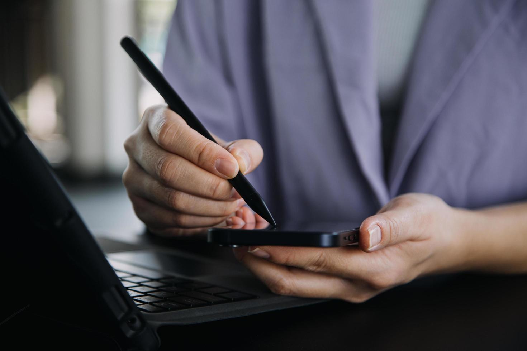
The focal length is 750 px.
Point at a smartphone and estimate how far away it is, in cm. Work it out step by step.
Location: (286, 235)
Edge pixels: (207, 236), (357, 234)
Apparent size = √((357 − 207)² + (236 − 234)²) = 150 px
Physical size ≈ 8.5 cm
Depth = focal length × physical size / apparent size = 750 × 8.5 / 150 = 42.5 cm
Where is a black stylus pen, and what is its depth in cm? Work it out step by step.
Location: (191, 121)
Edge pixels: (124, 38), (274, 224)
Apparent size = √((274 − 124)² + (224 − 38)²) = 239 px
Physical size ≈ 16.9 cm
Depth = focal length × physical size / apparent size = 750 × 16.9 / 239 = 53.0 cm
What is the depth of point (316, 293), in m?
0.478
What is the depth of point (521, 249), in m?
0.580
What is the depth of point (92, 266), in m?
0.373
